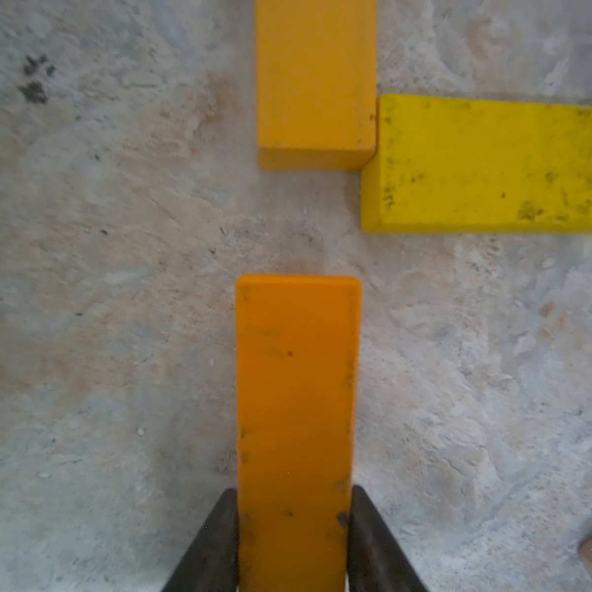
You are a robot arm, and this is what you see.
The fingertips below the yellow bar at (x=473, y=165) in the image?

Yes.

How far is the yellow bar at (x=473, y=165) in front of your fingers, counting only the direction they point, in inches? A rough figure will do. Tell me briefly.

It's 1 in.

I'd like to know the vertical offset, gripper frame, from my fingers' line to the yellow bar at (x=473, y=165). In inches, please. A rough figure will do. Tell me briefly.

Jog 3 in up.

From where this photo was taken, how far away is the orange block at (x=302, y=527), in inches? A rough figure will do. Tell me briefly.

The orange block at (x=302, y=527) sits about 3 in away.

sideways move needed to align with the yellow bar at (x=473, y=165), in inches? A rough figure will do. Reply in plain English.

2 in to the right to line up with the yellow bar at (x=473, y=165).

